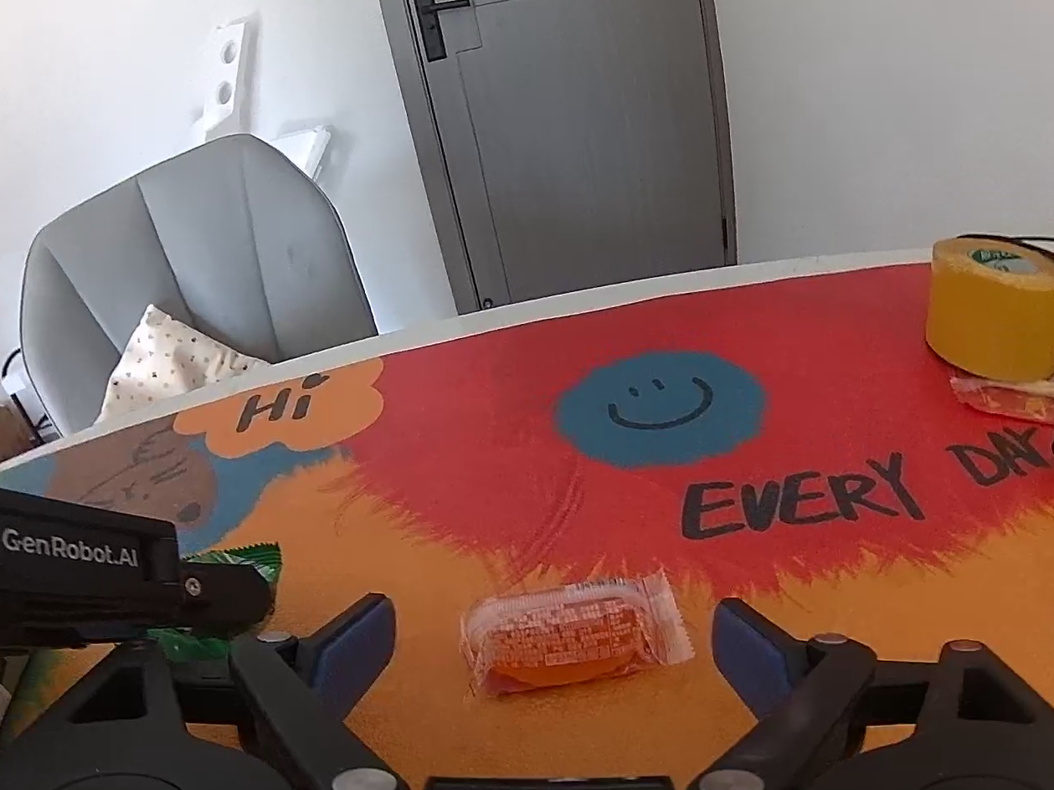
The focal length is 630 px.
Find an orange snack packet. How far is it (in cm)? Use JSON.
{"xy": [574, 640], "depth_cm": 16.8}
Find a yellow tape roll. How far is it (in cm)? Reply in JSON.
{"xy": [997, 305], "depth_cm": 22.9}
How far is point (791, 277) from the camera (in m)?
0.364
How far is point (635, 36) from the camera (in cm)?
140.2
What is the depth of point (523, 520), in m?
0.235
